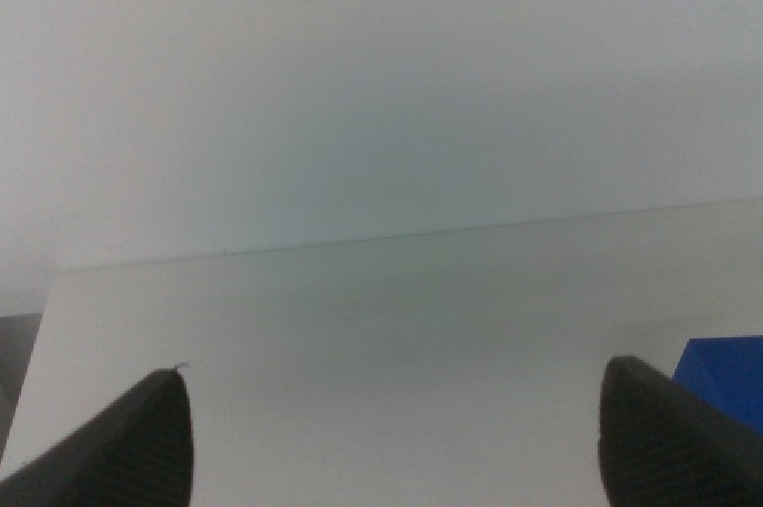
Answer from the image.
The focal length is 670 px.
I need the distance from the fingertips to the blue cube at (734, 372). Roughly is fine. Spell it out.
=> three hundred seventy-six millimetres
